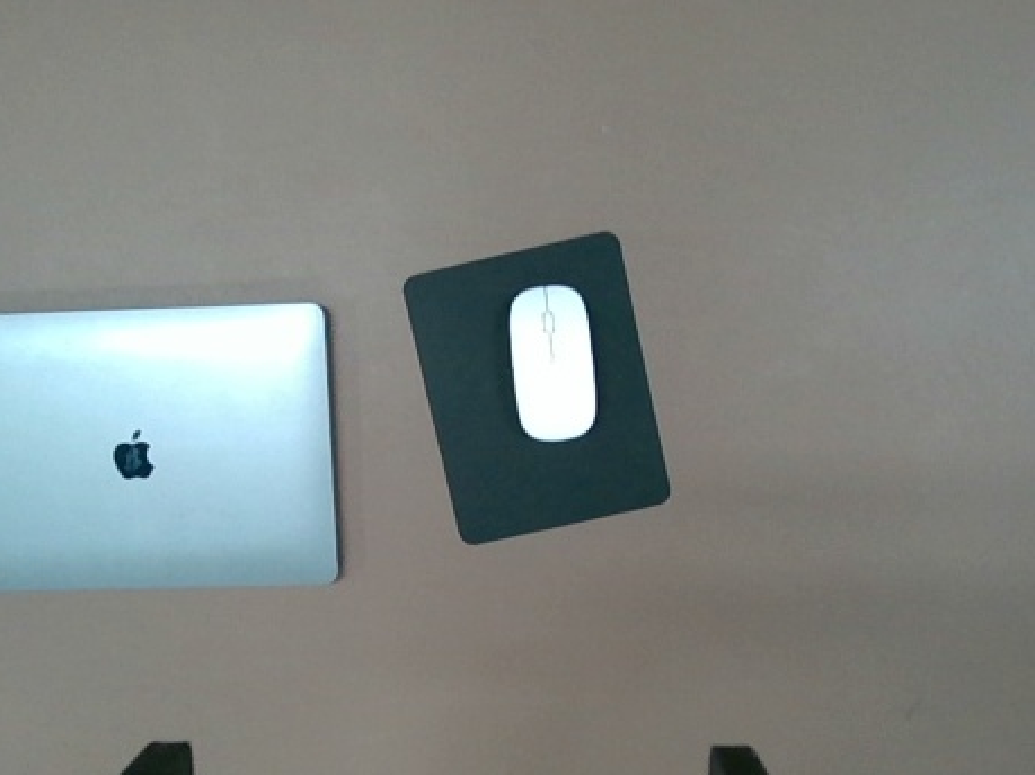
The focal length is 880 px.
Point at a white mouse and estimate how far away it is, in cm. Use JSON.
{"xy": [551, 343], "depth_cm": 64.2}
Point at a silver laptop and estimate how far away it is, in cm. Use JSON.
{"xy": [125, 449], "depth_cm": 65.9}
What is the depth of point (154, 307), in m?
0.654
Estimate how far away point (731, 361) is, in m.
0.655
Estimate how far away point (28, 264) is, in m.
0.651
